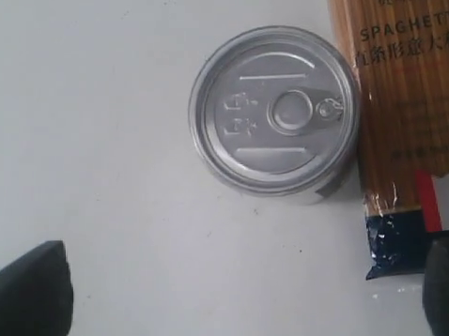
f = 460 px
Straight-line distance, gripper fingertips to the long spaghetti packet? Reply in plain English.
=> 7.2 inches from the fingertips.
